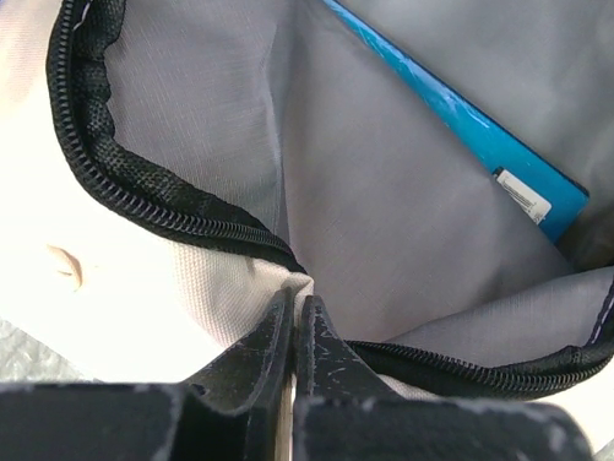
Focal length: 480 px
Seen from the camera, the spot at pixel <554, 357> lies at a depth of 17.5 cm.
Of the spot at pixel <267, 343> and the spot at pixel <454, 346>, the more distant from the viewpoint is the spot at pixel <454, 346>.
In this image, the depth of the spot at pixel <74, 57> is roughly 15.8 cm.
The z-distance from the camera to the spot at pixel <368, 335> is 25.0 cm.
